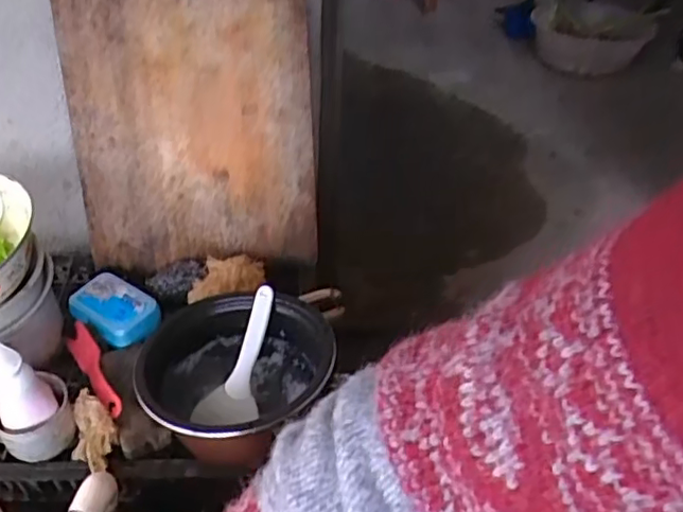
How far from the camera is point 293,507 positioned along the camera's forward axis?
296 mm

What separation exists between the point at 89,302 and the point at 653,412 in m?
0.704

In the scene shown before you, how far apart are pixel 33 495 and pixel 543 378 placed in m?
0.639

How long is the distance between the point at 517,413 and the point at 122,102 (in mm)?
683

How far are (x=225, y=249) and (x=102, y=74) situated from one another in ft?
0.921

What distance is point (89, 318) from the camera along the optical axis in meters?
0.777

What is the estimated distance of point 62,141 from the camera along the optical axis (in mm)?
879

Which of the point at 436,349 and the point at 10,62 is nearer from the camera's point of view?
the point at 436,349

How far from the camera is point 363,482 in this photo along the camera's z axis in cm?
29.4

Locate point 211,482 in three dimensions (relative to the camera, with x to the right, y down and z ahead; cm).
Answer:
(-13.6, 23.7, 67.0)

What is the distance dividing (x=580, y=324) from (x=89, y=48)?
691mm

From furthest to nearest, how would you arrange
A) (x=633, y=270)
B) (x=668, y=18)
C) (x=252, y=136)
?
(x=668, y=18)
(x=252, y=136)
(x=633, y=270)

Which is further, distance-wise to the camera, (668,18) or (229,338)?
(668,18)

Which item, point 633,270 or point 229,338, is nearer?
point 633,270

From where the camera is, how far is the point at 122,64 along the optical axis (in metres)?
0.770

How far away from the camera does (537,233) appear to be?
1.451 metres

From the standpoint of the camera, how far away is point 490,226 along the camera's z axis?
1.398m

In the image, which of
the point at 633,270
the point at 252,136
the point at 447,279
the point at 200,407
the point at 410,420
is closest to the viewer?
the point at 633,270

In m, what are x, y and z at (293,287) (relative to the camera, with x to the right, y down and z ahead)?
(-0.070, 0.046, 0.933)

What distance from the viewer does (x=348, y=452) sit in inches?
11.78

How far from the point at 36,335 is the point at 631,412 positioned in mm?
665

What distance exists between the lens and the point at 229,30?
77.8cm

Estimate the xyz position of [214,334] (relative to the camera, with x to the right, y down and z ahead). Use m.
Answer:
(-0.148, 0.092, 0.751)
